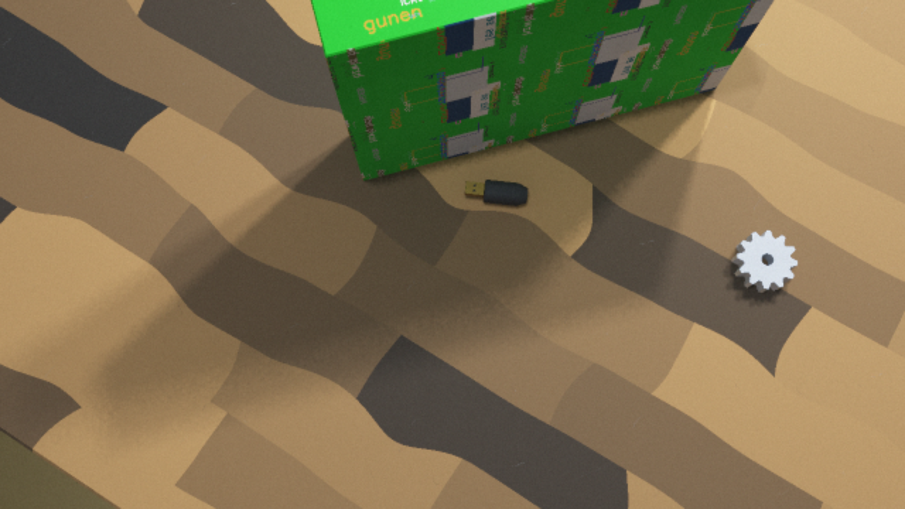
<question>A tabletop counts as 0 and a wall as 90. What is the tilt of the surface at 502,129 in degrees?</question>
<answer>90°</answer>
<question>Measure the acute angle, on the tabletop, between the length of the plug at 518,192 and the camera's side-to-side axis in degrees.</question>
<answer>7°</answer>
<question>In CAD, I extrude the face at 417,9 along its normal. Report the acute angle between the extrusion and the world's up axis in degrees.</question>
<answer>0°</answer>
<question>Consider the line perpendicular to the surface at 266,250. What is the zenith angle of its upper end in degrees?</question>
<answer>0°</answer>
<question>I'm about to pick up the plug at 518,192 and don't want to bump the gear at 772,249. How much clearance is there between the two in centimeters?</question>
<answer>13 cm</answer>
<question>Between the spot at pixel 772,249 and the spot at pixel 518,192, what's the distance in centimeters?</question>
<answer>16 cm</answer>
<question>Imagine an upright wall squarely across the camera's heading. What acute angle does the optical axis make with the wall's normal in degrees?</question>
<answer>76°</answer>
